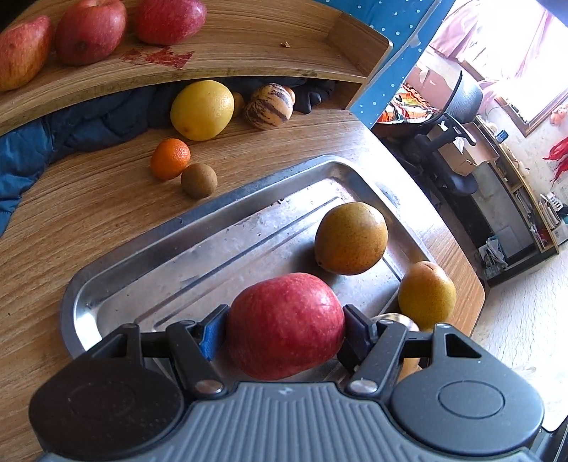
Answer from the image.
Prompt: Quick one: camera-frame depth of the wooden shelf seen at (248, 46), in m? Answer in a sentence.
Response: Along the camera's viewing axis, the wooden shelf seen at (248, 46) is 0.224 m out.

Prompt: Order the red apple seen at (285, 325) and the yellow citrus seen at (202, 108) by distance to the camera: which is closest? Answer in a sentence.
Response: Between the red apple seen at (285, 325) and the yellow citrus seen at (202, 108), the one that comes first in depth is the red apple.

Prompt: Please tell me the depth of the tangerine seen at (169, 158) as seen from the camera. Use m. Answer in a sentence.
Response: Measured from the camera, the tangerine seen at (169, 158) is 0.174 m away.

